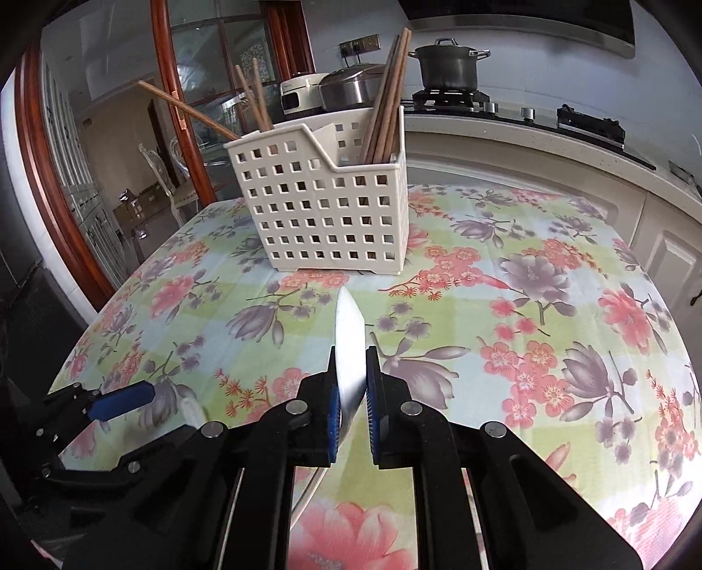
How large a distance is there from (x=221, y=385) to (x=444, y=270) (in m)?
0.22

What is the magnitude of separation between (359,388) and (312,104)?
1279mm

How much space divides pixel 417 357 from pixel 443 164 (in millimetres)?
589

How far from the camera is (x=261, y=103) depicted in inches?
9.06

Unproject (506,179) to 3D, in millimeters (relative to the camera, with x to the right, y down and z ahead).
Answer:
(355, -254, 516)

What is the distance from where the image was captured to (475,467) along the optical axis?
0.06m

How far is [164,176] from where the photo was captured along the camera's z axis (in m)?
1.95

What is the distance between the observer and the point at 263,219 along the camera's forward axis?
0.24 metres

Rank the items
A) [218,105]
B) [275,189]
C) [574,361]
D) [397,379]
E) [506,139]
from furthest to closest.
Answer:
1. [218,105]
2. [506,139]
3. [275,189]
4. [574,361]
5. [397,379]

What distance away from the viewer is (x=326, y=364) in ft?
0.63

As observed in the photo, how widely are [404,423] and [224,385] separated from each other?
16.7cm

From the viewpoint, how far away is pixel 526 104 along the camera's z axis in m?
0.70

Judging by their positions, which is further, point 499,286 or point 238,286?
point 238,286

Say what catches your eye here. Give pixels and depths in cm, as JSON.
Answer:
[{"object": "perforated white caddy", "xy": [329, 210], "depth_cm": 22.0}, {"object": "desk", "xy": [527, 271], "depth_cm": 23.1}, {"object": "long pale spoon", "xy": [349, 325], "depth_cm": 10.6}]

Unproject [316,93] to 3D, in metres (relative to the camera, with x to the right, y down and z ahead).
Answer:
(-0.164, -0.897, 0.995)

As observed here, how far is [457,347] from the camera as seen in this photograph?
0.18 metres

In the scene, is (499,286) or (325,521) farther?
(499,286)

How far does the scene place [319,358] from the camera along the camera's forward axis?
19.7 centimetres
